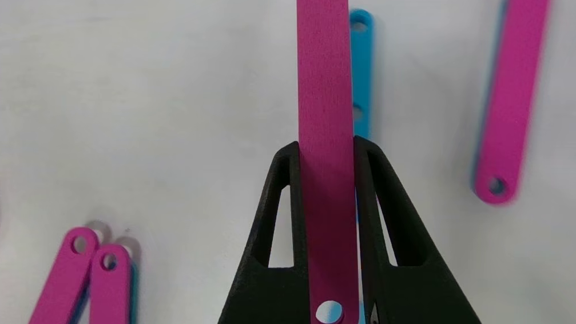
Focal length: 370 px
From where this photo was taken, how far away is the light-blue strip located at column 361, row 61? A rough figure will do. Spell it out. two hundred one millimetres
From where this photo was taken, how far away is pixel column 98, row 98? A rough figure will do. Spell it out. two hundred twenty-six millimetres
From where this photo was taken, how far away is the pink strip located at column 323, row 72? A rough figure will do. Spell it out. one hundred twenty-eight millimetres
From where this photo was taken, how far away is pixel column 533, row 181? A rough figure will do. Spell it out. one hundred eighty-five millimetres
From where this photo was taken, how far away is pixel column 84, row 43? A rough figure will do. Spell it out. two hundred thirty-four millimetres
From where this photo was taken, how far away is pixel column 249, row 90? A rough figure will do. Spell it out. two hundred fourteen millimetres
